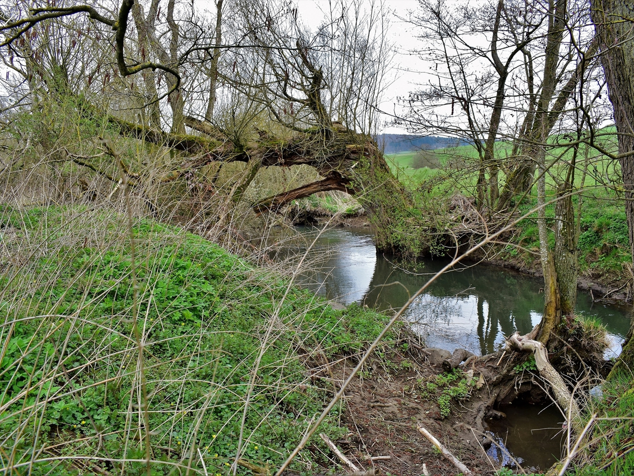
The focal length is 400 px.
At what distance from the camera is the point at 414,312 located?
926cm

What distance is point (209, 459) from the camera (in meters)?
2.44

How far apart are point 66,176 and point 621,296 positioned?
41.1 ft

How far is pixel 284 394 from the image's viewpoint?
3.66m

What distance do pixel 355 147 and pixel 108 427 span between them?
31.6 feet

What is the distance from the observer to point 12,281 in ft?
7.22

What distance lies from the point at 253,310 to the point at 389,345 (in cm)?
243

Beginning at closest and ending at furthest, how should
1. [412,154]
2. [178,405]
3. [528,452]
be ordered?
[178,405] → [528,452] → [412,154]

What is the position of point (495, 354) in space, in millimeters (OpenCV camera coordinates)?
(2716, 1776, 6136)

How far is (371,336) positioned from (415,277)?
23.6 ft

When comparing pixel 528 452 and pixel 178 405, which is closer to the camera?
pixel 178 405

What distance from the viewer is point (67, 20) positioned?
799cm

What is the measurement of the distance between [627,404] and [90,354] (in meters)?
4.54

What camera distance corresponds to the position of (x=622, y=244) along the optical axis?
10639mm

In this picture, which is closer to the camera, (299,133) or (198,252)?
(198,252)

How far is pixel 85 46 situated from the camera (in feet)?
25.5

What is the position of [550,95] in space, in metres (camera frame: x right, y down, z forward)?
(3.47, -2.12, 6.00)

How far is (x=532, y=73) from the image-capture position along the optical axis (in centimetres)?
625

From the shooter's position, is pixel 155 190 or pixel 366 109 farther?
pixel 366 109

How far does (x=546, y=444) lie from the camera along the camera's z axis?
15.7 ft

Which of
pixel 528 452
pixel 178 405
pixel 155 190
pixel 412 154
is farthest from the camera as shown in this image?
pixel 412 154

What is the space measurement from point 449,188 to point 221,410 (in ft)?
15.9

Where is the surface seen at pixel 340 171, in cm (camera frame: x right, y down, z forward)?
(65, -188, 1126)
